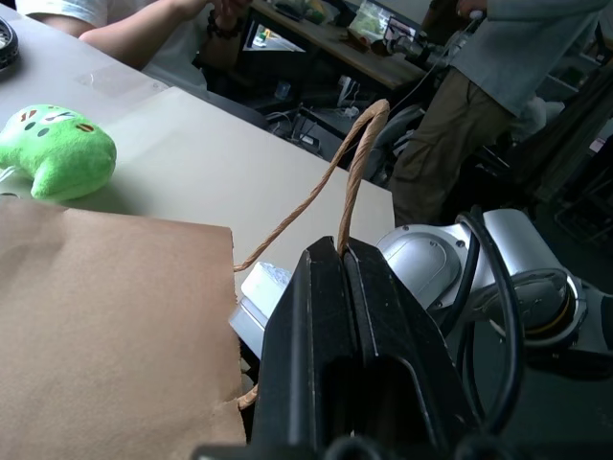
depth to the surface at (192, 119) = 50.6 cm
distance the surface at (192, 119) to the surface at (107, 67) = 14.3 cm
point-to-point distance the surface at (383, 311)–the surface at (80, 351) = 10.7 cm
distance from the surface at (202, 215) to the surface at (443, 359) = 32.8 cm
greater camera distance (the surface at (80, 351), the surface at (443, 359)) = The surface at (80, 351)
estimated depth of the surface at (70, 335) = 12.7 cm
